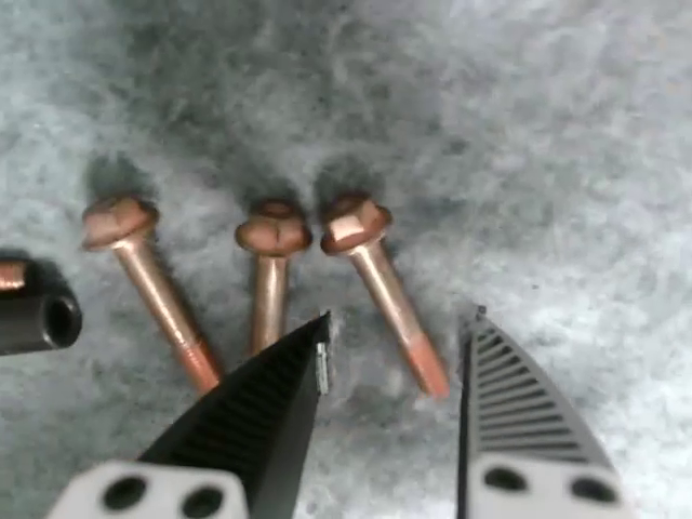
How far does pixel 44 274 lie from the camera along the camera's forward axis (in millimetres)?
137

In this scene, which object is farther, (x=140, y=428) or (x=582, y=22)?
(x=140, y=428)

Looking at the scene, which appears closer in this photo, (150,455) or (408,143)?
(150,455)

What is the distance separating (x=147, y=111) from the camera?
0.393 feet

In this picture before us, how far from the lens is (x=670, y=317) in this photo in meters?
0.146

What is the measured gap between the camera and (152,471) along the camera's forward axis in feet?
0.246

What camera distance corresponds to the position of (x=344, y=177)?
0.127 meters

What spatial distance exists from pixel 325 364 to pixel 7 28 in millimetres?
109

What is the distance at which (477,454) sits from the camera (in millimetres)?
83

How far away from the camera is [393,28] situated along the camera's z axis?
0.113 meters

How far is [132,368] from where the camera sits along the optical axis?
0.152m

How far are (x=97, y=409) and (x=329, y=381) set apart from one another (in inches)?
3.00

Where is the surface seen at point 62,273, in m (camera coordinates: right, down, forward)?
(-0.079, 0.004, 0.137)

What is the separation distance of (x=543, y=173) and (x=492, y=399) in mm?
63

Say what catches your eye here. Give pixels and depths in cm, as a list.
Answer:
- black sleeve (38,314): 13.0 cm

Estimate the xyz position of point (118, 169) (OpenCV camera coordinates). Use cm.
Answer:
(-5.8, -2.3, 12.6)

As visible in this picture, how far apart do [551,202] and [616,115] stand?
26 millimetres

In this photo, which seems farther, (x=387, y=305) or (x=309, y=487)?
(x=309, y=487)
